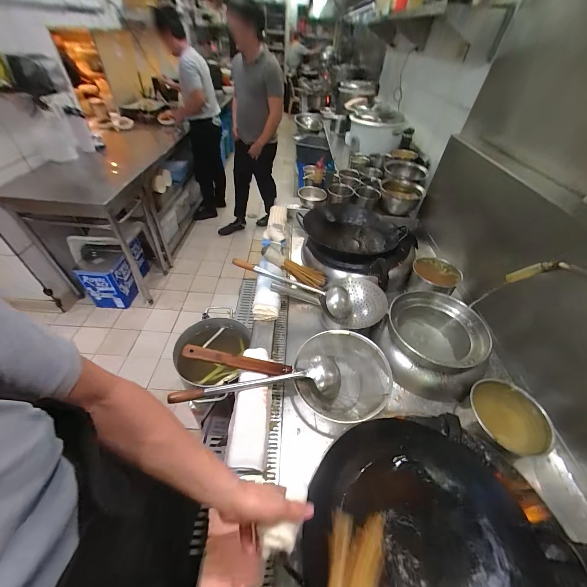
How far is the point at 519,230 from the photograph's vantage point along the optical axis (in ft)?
4.179

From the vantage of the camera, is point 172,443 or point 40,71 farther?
point 40,71

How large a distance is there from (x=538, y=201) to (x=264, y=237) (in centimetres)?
127.9

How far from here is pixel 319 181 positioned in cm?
161.2

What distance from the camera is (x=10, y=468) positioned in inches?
8.17

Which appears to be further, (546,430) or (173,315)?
(173,315)

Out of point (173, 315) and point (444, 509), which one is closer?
point (444, 509)

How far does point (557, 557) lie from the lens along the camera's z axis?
18.53 inches

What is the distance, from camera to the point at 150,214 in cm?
185.3

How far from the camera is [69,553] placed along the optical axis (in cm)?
24.1

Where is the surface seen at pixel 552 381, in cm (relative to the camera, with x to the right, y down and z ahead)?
(88.2, 29.9, 88.5)

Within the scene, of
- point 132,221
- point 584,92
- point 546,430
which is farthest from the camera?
point 132,221

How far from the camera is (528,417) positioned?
2.204 ft

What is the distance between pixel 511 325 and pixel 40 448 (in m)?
1.338

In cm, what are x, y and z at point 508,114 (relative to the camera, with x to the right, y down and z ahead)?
(112.4, -93.7, 135.5)

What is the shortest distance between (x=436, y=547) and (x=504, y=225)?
54.88 inches

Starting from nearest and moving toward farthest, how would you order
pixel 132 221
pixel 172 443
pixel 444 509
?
pixel 172 443
pixel 444 509
pixel 132 221

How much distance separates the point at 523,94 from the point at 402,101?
101.6cm

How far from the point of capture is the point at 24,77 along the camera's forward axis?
1.339 metres

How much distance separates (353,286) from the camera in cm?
108.0

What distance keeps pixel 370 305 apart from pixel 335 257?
0.258 meters

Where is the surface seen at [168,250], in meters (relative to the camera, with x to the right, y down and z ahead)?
(-1.028, -0.356, 2.141)

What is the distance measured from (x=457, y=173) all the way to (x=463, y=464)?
1359 millimetres
